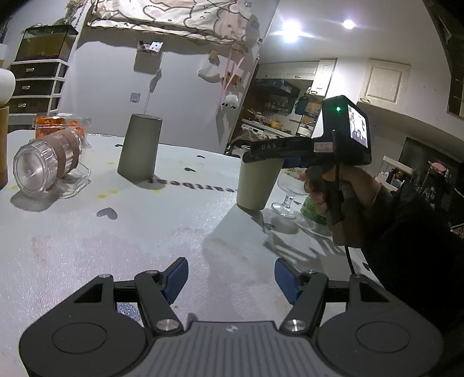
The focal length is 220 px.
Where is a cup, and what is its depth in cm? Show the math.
Pixel: (258, 177)
Opposite edges: (238, 180), (274, 185)
Size in pixels = √((274 - 238)² + (185 - 180)²) = 36 px
Physical size ≈ 6.3 cm
Depth = focal length · physical size / size in pixels = 220 · 6.3 / 36 = 38.5 cm
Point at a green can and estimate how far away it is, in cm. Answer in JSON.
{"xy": [308, 208], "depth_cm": 46.4}
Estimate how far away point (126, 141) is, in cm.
33.7
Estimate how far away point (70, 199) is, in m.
0.23
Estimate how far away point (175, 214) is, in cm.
29.8
